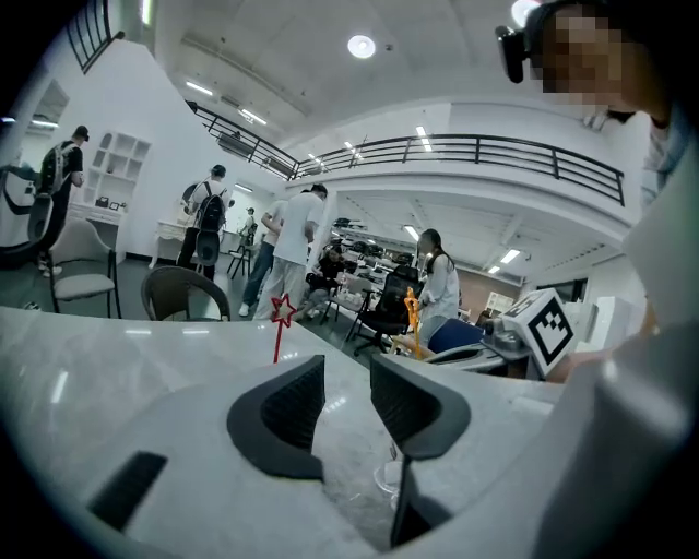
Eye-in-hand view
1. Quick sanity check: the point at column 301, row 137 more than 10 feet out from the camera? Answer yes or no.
yes
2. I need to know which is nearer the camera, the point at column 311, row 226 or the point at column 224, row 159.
the point at column 311, row 226
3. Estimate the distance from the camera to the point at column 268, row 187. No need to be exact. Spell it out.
fourteen feet
